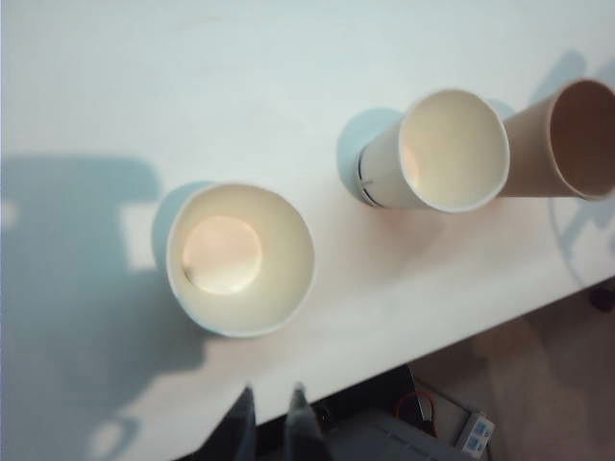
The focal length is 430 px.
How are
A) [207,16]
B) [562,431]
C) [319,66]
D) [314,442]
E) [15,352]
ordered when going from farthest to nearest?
1. [562,431]
2. [319,66]
3. [207,16]
4. [15,352]
5. [314,442]

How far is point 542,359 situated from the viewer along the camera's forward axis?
1283 mm

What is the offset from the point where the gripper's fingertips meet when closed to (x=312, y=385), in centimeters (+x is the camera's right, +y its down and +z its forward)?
(0.7, 6.9, 21.0)

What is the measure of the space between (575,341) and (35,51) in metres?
1.499

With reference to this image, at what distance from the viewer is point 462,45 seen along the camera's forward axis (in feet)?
1.163

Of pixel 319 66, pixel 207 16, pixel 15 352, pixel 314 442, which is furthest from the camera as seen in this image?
pixel 319 66

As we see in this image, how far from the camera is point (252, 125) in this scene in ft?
0.970

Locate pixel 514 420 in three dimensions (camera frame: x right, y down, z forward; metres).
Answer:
(0.568, 0.539, 1.253)

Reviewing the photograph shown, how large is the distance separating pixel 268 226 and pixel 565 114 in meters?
0.220

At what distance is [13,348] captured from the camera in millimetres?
247

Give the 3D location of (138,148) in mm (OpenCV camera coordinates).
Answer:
(-110, -52, 272)

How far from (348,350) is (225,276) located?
10.4 centimetres

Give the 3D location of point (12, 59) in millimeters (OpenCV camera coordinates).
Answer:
(-175, -100, 251)

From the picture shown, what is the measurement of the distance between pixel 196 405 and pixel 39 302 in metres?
0.112

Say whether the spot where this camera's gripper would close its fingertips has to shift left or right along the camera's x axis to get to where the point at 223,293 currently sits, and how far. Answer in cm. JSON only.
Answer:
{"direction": "left", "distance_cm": 5.0}

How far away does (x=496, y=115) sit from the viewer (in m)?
0.256

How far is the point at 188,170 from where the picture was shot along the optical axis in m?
0.281

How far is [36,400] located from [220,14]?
0.862ft

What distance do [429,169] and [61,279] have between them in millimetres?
248

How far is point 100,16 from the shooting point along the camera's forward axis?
26.7 centimetres

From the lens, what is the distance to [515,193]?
31.8 centimetres

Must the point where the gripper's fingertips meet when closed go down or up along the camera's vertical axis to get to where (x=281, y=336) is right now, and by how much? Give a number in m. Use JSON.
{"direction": "down", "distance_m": 0.034}

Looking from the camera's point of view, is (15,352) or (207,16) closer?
(15,352)

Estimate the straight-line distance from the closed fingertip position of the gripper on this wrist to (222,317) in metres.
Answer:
0.140

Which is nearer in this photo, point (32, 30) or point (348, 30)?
point (32, 30)

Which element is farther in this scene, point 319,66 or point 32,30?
point 319,66

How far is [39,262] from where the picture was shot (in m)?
0.253
